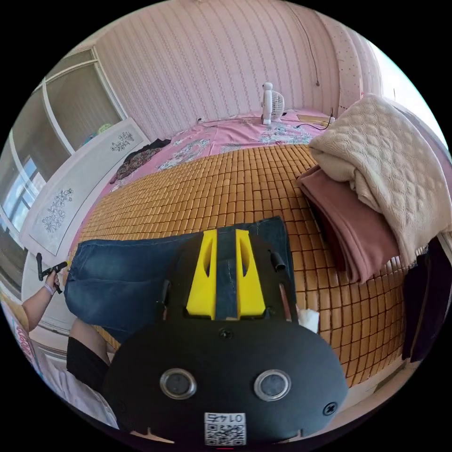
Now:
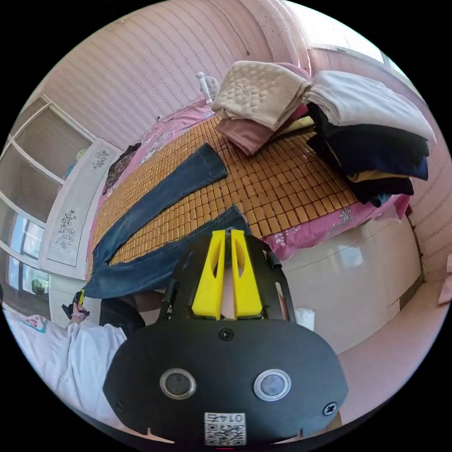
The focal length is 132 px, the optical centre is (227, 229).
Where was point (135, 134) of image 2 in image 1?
[168, 128]
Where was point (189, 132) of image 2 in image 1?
[235, 154]
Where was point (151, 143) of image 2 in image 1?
[181, 147]
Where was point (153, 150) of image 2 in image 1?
[180, 157]
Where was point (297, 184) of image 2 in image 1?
[375, 341]
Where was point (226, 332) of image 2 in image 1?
on the gripper
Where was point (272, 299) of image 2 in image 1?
on the gripper
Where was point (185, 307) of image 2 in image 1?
on the gripper
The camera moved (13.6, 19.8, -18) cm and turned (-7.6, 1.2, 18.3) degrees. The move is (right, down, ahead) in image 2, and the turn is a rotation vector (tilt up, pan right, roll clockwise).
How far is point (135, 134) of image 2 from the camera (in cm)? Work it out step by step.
Match in image 1: (168, 128)
Lens distortion: too large to triangulate
Estimated depth ≈ 120.7 cm
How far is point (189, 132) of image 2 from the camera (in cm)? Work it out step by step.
Match in image 1: (235, 154)
Lens distortion: too large to triangulate
Estimated depth ≈ 61.2 cm
